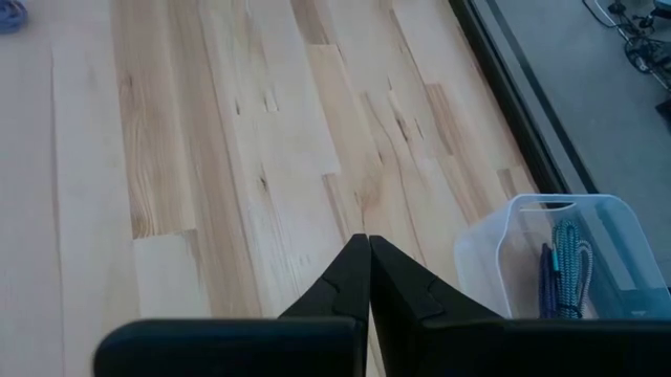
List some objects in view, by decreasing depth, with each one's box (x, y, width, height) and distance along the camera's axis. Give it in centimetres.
black cable: [618, 14, 26, 23]; 243.0 cm
black cable: [624, 36, 41, 38]; 232.0 cm
teal rope: [553, 220, 40, 98]; 31.2 cm
dark blue rope: [539, 244, 20, 74]; 30.5 cm
clear plastic bin: [455, 195, 216, 123]; 26.8 cm

